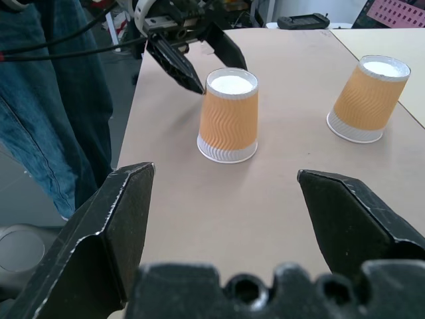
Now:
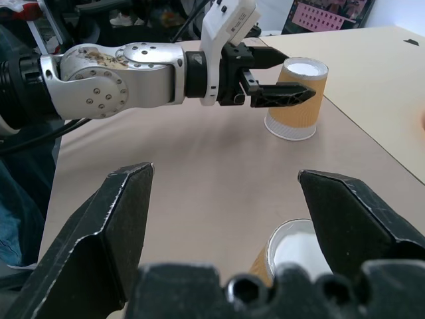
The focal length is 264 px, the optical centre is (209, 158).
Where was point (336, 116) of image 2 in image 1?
[406, 123]
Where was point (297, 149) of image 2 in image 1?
[359, 152]
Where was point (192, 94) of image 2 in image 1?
moved
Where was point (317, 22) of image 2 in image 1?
[396, 17]
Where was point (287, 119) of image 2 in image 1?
[353, 119]
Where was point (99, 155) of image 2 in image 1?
[164, 130]
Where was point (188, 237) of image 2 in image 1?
[241, 218]
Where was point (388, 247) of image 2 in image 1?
on the gripper
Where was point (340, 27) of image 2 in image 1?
[423, 24]
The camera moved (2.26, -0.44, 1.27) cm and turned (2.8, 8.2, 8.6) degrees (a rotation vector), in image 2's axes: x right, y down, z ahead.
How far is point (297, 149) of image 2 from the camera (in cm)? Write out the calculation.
In image 1: (359, 152)
Lens distortion: small
With the camera's turn undone = (359, 152) rotated by (-2.8, -8.2, -8.6) degrees = (311, 147)
Shift in x = 311 - 297 = 14 px
Pixels from centre = 311 - 209 = 102 px
Depth = (focal length * move right - pixels from centre * move ahead) / shift = (264 * 2.26 - 102 * 1.27) / 14 = (596.64 - 129.54) / 14 = 467.1 / 14 = 33.4 cm
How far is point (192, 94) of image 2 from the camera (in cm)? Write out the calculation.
In image 1: it moved, so can't triangulate
Depth: about 27.9 cm
